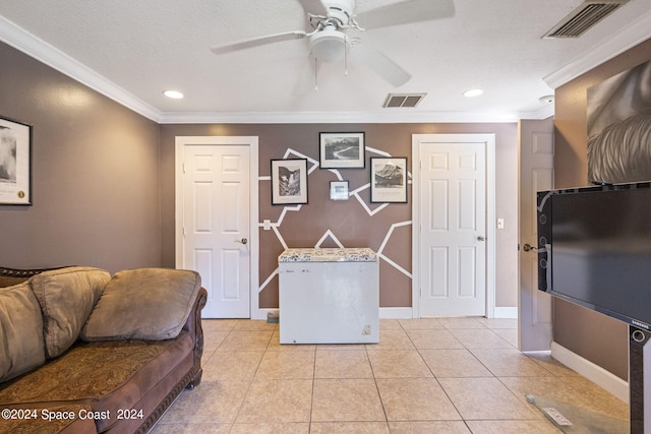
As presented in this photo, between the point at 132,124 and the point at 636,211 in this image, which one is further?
the point at 132,124

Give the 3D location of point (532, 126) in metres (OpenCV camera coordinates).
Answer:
(1.81, -0.79, 2.42)

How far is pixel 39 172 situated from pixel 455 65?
3.13 metres

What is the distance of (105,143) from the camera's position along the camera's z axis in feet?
8.17

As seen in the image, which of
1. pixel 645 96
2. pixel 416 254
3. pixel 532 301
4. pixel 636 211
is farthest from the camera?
pixel 416 254

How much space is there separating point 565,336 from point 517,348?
0.39 m

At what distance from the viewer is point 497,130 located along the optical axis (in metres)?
3.26

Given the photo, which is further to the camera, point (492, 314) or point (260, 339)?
point (492, 314)

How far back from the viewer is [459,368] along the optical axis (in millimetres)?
2242

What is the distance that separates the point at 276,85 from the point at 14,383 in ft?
8.19

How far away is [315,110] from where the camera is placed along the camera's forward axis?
123 inches

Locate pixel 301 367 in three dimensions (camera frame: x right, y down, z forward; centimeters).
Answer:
(-20, 123, 226)

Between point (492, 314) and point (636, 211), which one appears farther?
point (492, 314)

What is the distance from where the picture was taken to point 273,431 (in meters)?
1.59

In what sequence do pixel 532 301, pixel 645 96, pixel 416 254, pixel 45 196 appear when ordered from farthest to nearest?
pixel 416 254 > pixel 532 301 > pixel 45 196 > pixel 645 96

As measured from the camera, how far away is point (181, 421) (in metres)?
1.68

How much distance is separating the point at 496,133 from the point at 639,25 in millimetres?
1589

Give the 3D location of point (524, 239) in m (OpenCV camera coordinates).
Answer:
(1.79, 0.20, 2.48)

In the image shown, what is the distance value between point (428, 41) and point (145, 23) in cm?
178

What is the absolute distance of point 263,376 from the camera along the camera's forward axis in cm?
213

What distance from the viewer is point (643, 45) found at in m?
1.74

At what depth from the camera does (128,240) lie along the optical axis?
278 centimetres

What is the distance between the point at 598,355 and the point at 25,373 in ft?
11.7
